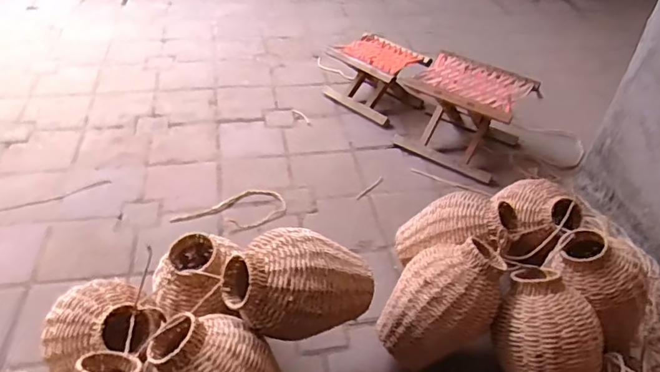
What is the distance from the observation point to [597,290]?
921 millimetres

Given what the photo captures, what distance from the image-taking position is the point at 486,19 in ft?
8.396

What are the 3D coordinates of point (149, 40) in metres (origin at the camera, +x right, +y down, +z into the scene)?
(-0.760, -0.613, 2.081)

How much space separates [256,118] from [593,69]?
59.80 inches

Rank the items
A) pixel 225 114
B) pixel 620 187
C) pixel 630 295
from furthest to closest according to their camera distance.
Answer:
pixel 225 114, pixel 620 187, pixel 630 295

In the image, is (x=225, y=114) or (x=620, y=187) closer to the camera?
(x=620, y=187)

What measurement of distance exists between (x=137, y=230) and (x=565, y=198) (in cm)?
100.8

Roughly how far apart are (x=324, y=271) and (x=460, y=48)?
1.793 meters

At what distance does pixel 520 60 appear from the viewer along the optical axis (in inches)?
86.98

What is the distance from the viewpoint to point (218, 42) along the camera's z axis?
2091 mm

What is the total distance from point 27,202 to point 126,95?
0.578 meters

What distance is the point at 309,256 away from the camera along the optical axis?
0.763 meters

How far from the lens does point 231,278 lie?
78.4cm

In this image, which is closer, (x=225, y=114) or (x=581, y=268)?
(x=581, y=268)

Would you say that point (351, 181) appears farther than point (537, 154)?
No

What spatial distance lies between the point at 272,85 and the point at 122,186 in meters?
0.713

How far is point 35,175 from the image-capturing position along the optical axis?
4.573ft

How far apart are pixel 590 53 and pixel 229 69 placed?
1.678 metres

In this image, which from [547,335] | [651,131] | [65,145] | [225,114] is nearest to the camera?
[547,335]

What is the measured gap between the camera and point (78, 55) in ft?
6.295

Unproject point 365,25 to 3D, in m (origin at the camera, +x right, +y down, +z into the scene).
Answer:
(0.170, -0.757, 2.340)

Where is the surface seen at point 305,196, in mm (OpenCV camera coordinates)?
(-67, 30, 1373)

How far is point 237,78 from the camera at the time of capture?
187.5cm
